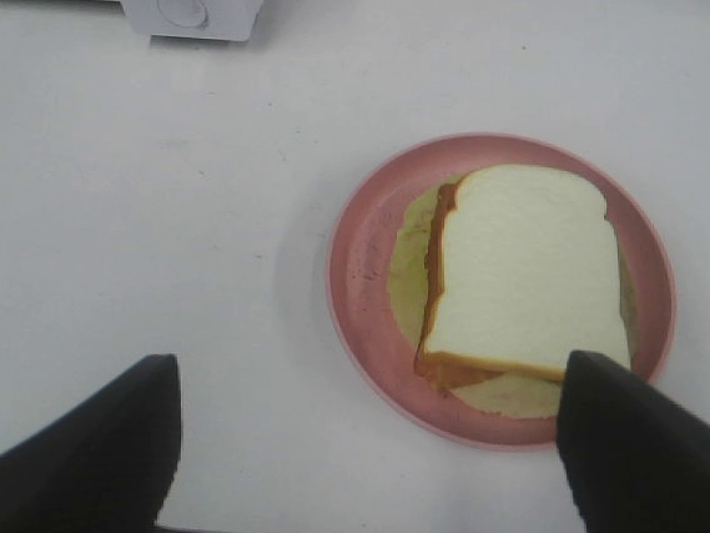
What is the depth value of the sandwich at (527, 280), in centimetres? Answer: About 34.9 cm from the camera.
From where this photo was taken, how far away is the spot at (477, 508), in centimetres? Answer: Approximately 34.3 cm.
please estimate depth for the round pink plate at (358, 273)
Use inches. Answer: Close to 15.8 in.
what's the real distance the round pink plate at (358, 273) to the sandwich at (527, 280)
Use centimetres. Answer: Somewhere around 10.8 cm.
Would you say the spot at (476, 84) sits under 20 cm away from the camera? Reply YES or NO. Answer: NO
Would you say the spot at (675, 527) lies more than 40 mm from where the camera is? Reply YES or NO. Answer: YES
